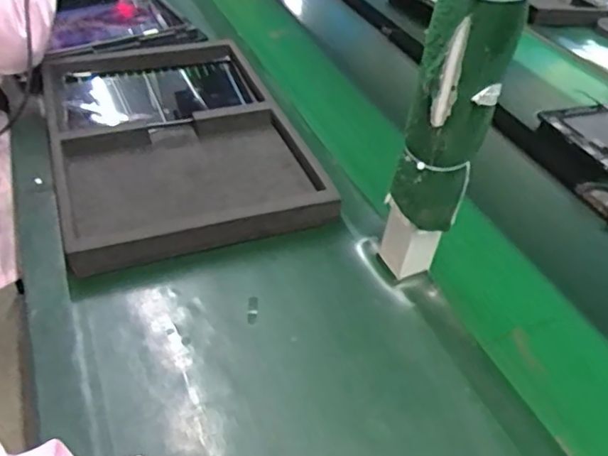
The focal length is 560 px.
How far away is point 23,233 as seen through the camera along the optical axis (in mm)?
622

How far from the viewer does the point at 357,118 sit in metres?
0.867

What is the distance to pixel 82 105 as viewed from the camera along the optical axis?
76.7cm

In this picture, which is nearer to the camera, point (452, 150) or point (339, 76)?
point (452, 150)

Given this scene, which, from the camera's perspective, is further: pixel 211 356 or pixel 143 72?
pixel 143 72

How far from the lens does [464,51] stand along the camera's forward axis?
1.380ft

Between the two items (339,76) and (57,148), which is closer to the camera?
(57,148)

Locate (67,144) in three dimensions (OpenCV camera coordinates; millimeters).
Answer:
(-289, -102, 690)

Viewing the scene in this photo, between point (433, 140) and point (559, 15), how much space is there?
100.9 centimetres

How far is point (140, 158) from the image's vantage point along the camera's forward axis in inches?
28.17

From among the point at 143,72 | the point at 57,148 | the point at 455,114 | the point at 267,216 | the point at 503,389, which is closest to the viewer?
the point at 455,114

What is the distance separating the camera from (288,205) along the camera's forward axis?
615 mm

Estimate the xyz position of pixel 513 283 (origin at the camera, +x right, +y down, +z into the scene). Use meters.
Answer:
(0.237, 0.062, 0.638)

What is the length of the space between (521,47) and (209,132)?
3.021 feet

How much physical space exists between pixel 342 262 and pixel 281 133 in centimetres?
23.0

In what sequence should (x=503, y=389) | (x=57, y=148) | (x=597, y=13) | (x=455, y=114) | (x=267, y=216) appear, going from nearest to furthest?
(x=455, y=114)
(x=503, y=389)
(x=267, y=216)
(x=57, y=148)
(x=597, y=13)

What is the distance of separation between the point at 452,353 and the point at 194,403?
9.39 inches

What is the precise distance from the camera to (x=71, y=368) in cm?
49.2

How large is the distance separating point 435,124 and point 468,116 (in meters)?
0.026

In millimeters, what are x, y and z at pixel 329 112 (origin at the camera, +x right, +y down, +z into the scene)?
(39, -178, 871)

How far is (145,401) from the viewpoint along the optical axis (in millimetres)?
472

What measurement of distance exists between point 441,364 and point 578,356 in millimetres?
143

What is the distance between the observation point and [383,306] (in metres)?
0.568
